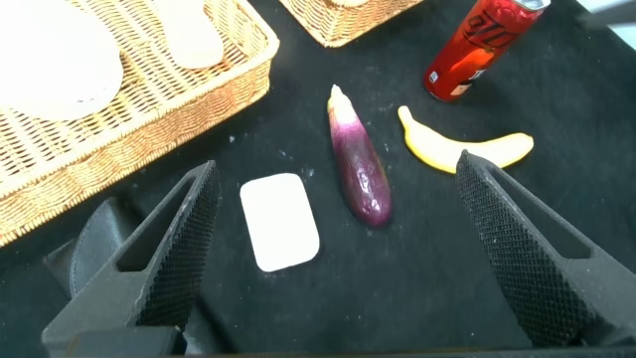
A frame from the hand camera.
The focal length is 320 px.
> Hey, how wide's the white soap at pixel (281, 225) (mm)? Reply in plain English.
I'd estimate 59 mm.
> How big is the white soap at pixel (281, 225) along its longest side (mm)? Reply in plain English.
It measures roughly 86 mm.
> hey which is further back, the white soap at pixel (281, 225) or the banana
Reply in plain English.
That would be the banana.
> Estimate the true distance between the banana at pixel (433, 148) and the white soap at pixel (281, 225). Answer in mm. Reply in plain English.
197 mm or so.
